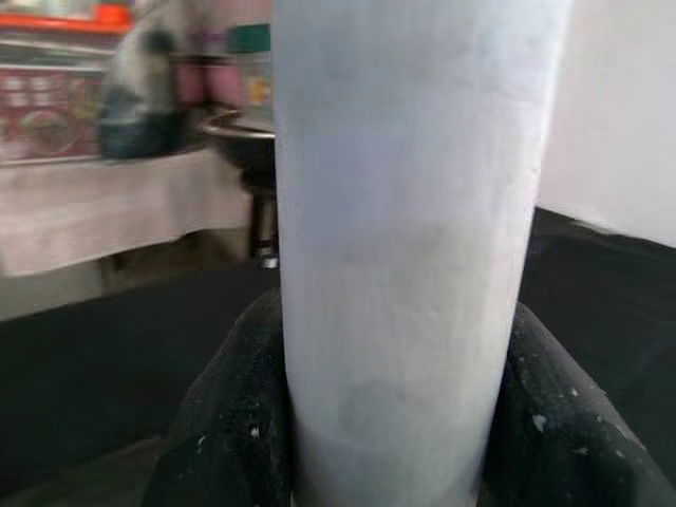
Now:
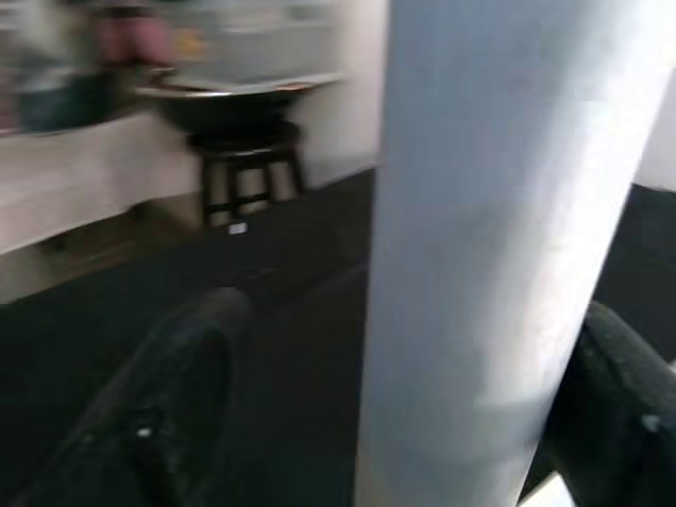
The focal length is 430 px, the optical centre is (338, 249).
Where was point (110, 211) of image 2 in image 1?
[165, 237]
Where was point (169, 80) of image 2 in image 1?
[233, 121]
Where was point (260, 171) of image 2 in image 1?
hidden
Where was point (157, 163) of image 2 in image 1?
[214, 196]
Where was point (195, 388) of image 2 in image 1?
on the gripper
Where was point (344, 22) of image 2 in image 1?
hidden
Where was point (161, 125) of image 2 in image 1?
[222, 161]
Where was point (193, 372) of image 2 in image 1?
on the gripper
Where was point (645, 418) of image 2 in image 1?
on the gripper
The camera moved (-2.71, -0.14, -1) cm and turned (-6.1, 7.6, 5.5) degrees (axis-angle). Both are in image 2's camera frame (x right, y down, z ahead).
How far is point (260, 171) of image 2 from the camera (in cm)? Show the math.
Same point in image 1: hidden, so can't triangulate
Depth ≈ 89.9 cm
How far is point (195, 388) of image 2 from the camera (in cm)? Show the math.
Same point in image 1: it moves with the camera, so can't triangulate
Depth ≈ 6.7 cm
